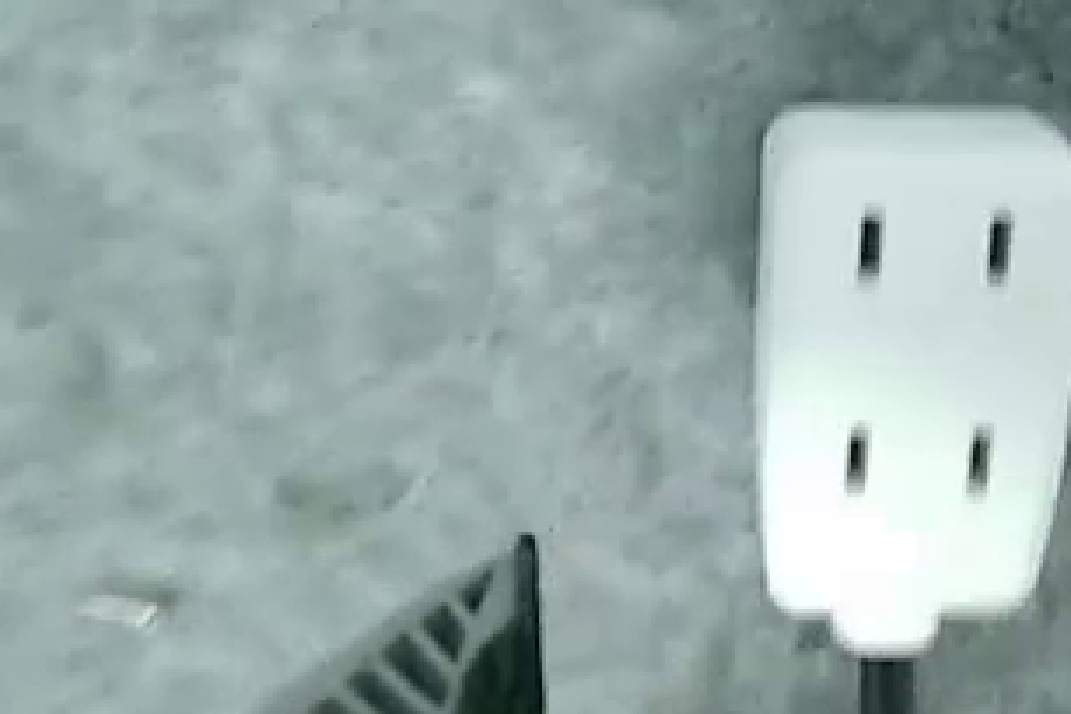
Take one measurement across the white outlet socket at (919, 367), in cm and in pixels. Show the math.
True size ≈ 4.6 cm
Edge pixels: (908, 651), (930, 109)
Size in pixels = √((930 - 908)² + (651 - 109)²) = 542 px
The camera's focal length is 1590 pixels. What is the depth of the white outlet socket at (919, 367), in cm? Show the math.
Depth = focal length · true size / size in pixels = 1590 · 4.6 / 542 = 13.5 cm
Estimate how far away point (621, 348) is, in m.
0.15
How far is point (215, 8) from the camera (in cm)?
14.6
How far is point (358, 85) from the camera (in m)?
0.15
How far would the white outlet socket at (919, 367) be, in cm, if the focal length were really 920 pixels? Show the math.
Depth = focal length · true size / size in pixels = 920 · 4.6 / 542 = 7.8 cm
